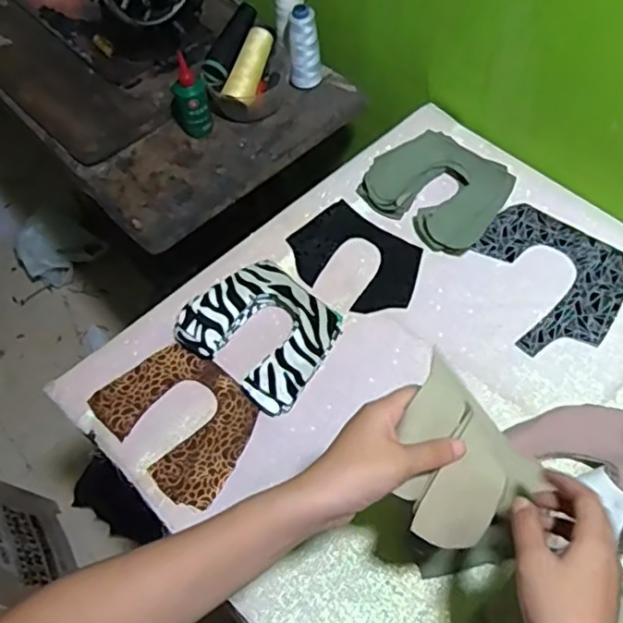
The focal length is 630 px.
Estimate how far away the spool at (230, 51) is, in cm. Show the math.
Edge pixels: (248, 3), (208, 83)
Actual size ≈ 12.4 cm
Size in pixels = √((248 − 208)² + (83 − 3)²) = 89 px
Depth = focal length × actual size ÷ size in pixels = 630 × 12.4 ÷ 89 = 87.8 cm
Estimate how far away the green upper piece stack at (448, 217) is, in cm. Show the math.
Edge pixels: (375, 158), (483, 234)
Actual size ≈ 16.3 cm
Size in pixels = √((483 − 375)² + (234 − 158)²) = 132 px
Depth = focal length × actual size ÷ size in pixels = 630 × 16.3 ÷ 132 = 77.8 cm
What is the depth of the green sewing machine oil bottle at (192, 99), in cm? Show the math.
Edge pixels: (179, 50), (199, 138)
Actual size ≈ 12.3 cm
Size in pixels = √((199 − 179)² + (138 − 50)²) = 90 px
Depth = focal length × actual size ÷ size in pixels = 630 × 12.3 ÷ 90 = 86.1 cm
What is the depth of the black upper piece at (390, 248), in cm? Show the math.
Edge pixels: (291, 234), (408, 305)
Actual size ≈ 16.3 cm
Size in pixels = √((408 − 291)² + (305 − 234)²) = 137 px
Depth = focal length × actual size ÷ size in pixels = 630 × 16.3 ÷ 137 = 75.0 cm
